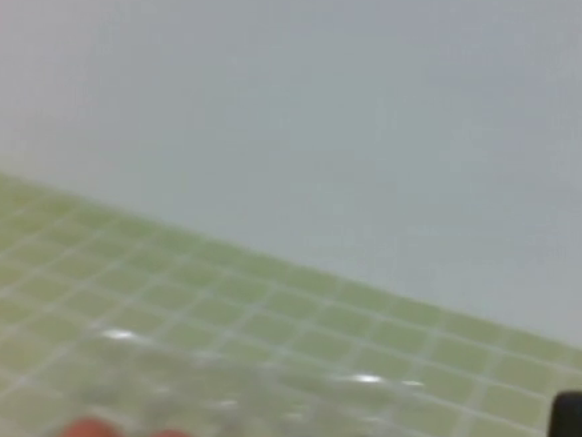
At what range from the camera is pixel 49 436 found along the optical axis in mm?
487

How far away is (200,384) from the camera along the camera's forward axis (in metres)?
0.54

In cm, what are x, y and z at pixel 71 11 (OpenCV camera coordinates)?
(-18.6, -17.6, 68.1)

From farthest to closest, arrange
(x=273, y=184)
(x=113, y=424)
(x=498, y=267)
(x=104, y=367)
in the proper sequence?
(x=273, y=184) → (x=498, y=267) → (x=104, y=367) → (x=113, y=424)

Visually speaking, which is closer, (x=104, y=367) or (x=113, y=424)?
(x=113, y=424)

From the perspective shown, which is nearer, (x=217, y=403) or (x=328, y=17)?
(x=217, y=403)

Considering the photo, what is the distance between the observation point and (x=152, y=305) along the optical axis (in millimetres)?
608

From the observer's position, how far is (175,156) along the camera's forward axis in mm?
698

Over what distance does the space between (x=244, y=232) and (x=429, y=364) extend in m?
0.21

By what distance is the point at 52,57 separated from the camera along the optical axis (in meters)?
0.71

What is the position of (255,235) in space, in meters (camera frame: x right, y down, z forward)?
(-0.031, 0.015, 0.695)

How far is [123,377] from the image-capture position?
1.761ft

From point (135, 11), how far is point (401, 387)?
36.1 centimetres

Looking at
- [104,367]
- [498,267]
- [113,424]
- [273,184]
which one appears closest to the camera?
[113,424]

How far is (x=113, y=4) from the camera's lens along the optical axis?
0.66 metres

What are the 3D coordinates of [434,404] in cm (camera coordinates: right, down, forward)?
(9.6, 12.4, 53.5)

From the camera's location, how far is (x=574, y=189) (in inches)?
21.64

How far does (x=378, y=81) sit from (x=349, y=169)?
0.08 m

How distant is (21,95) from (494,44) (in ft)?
1.46

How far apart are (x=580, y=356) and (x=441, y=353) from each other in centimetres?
10.2

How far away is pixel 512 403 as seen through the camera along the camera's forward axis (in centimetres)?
54.2

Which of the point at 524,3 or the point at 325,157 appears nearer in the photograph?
the point at 524,3

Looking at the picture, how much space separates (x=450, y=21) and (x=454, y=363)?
237 mm
